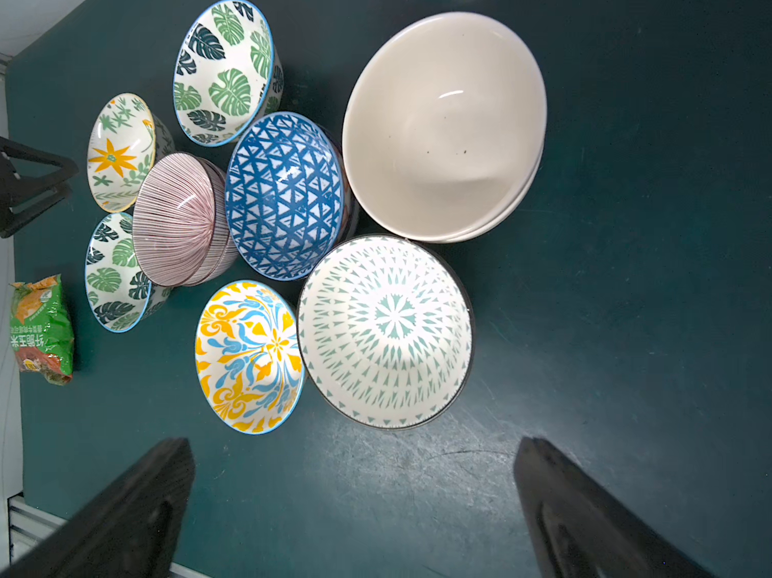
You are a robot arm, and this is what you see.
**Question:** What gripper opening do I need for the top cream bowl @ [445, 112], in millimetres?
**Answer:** 115

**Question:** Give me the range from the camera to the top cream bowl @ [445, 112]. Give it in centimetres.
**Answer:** 24.0

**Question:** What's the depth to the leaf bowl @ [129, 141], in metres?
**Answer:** 0.425

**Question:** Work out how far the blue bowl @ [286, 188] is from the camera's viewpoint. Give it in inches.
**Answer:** 12.3

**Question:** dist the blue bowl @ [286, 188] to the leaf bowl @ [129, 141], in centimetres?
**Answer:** 25.3

